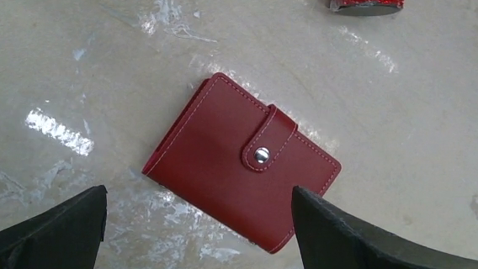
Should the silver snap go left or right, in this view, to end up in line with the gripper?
left

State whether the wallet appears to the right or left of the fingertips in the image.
right

